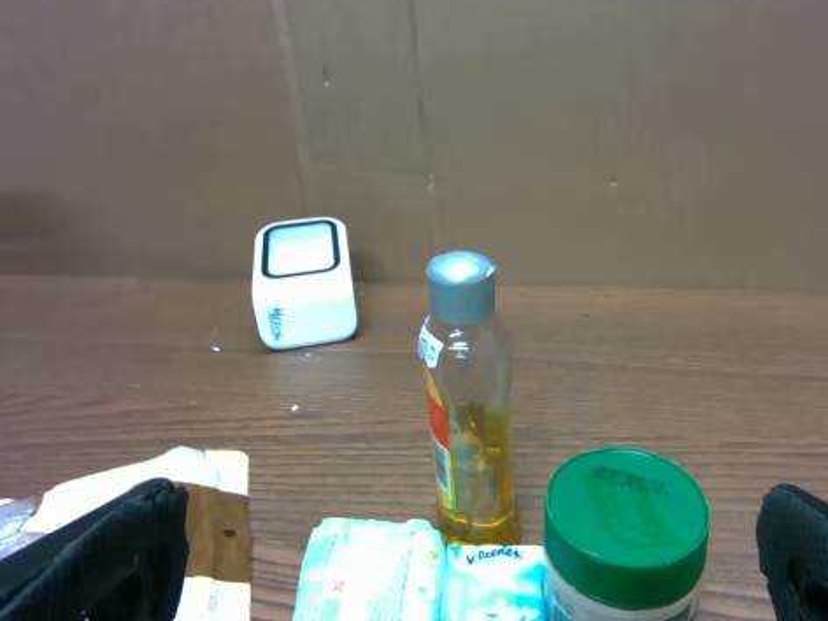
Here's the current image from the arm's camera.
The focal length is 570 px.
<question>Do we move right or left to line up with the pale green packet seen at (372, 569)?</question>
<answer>Left</answer>
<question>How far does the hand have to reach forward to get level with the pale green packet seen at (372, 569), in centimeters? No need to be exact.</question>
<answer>12 cm</answer>
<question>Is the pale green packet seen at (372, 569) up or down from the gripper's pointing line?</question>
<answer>Down</answer>
